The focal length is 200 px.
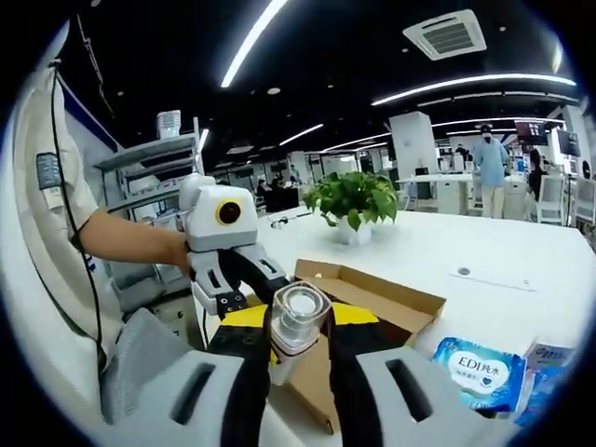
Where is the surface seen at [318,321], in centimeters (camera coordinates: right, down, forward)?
(1.0, 5.6, 9.7)

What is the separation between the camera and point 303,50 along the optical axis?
6.174 feet

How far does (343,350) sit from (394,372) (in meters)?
0.022

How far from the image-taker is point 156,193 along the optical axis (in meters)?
2.623

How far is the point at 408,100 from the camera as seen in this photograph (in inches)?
146.98

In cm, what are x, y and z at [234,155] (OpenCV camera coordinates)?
(-206.7, -207.0, 579.6)

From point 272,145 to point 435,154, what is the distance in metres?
4.935

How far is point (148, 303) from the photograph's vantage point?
1200mm

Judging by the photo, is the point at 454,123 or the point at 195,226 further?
the point at 454,123

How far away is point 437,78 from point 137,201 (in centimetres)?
584.4

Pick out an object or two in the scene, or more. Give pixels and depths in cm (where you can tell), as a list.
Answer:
- white table (484, 270)
- clear cap (300, 304)
- potted plant (352, 200): 67.7 cm
- open cardboard shoe box (372, 307)

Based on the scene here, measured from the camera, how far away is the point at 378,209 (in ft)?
2.209

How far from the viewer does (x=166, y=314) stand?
1.553m

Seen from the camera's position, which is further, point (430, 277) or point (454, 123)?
point (454, 123)

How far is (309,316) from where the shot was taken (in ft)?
0.314

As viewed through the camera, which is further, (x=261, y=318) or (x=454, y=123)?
(x=454, y=123)

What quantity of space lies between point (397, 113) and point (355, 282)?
19.642 feet

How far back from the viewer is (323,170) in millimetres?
5992
